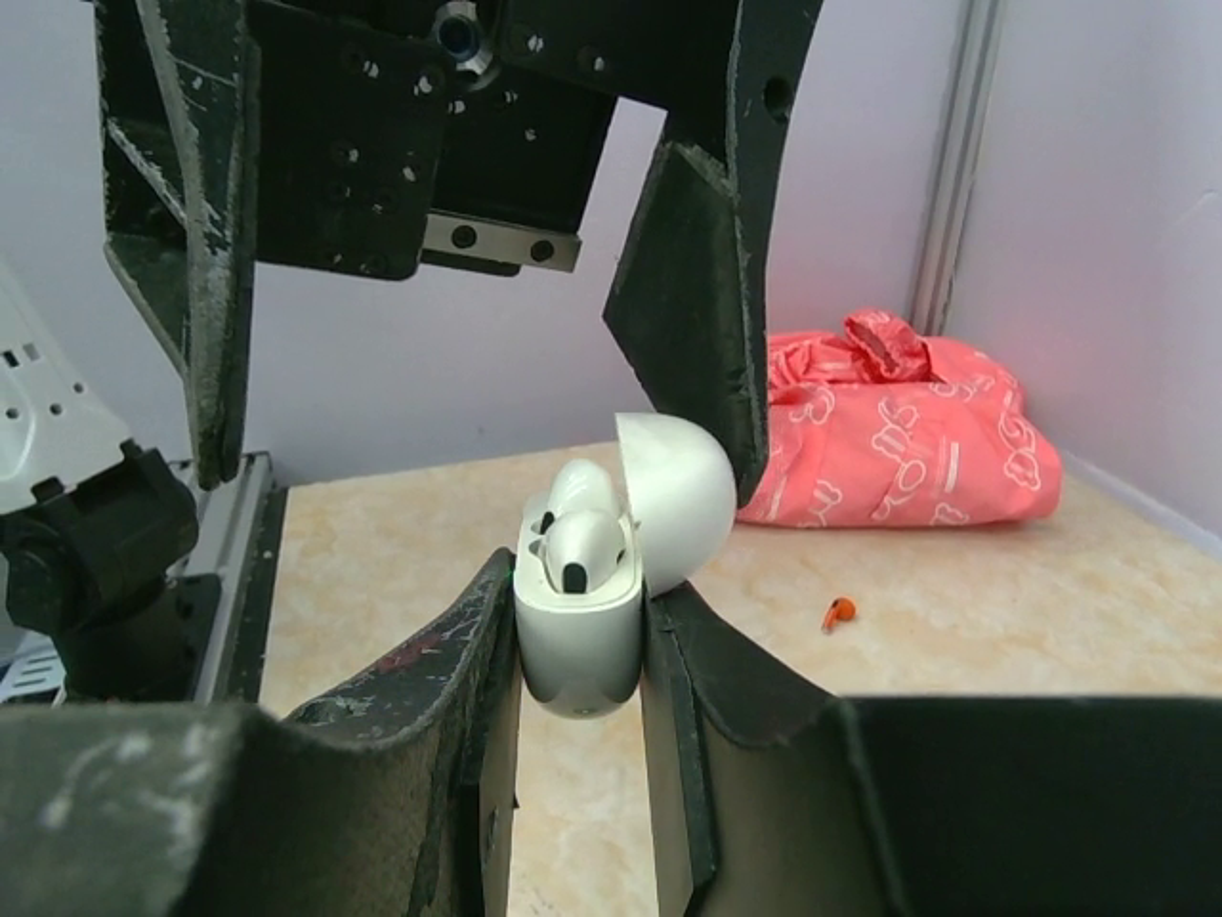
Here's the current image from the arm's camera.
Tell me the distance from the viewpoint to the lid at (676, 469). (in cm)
11cm or so.
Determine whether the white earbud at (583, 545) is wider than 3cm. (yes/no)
No.
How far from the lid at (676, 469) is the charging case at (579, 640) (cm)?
They're about 3cm apart.
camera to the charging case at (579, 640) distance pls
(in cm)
11cm.
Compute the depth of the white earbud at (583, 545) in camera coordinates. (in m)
Around 0.12m.
